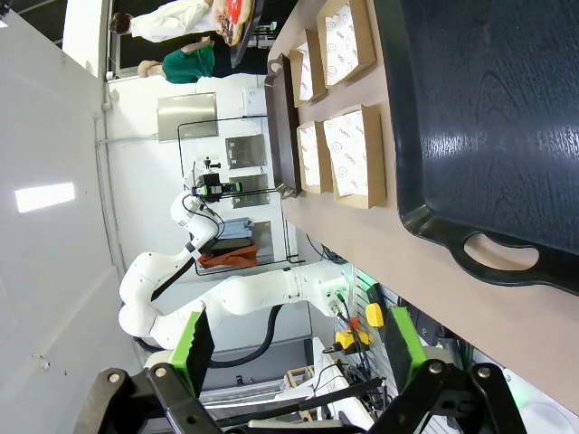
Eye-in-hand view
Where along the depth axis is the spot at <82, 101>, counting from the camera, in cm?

about 335.6 centimeters

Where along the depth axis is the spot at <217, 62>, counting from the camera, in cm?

about 274.0 centimeters

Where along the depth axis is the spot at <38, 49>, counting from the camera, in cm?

about 213.1 centimeters

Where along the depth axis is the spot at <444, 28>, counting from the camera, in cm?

about 25.6 centimeters

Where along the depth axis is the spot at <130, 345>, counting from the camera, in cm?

about 399.5 centimeters

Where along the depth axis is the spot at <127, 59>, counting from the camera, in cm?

about 428.1 centimeters

